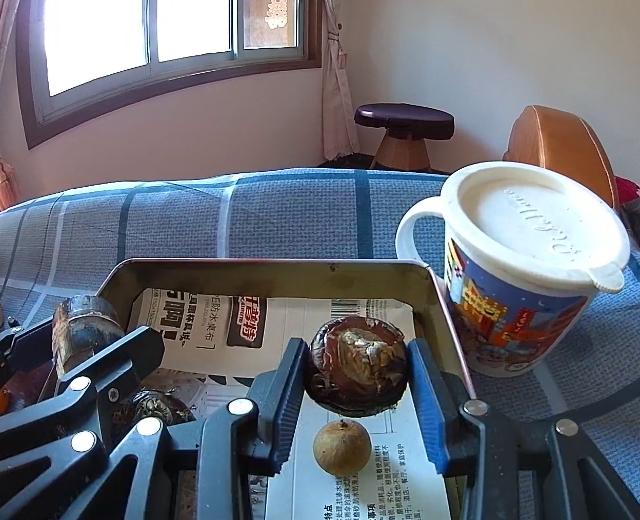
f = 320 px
From the viewpoint of this photo, the dark wrinkled round fruit seen at 358,364 is 102 millimeters away.
From where the picture was taken, the small tan longan seen at 341,446 is about 113 millimeters away.
The range from the camera to the surface at 314,425 is 143 millimeters.
Of the surface at 516,447 and the lidded white mug seen at 526,272, the one farther from the camera is the lidded white mug seen at 526,272.
The distance of the lidded white mug seen at 526,272 from the surface at 593,433 is about 113 millimeters.
The straight-line distance between the surface at 314,425 and the dark wrinkled round fruit seen at 358,364 is 65 millimeters.
Relative to the camera, the surface at 466,311 sits at a depth of 138 millimeters.
